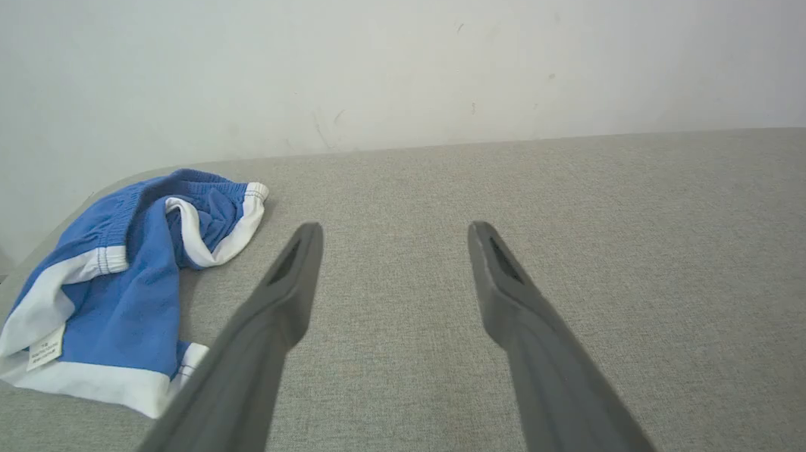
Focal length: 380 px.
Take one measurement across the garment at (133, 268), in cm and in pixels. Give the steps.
True size ≈ 18.6 cm
Opposite edges: (80, 397), (173, 172)
Size in the image = √((173 - 80)² + (397 - 172)²) = 243 px
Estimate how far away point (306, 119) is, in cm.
63.4
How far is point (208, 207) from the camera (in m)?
0.348
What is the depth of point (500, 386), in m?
0.222
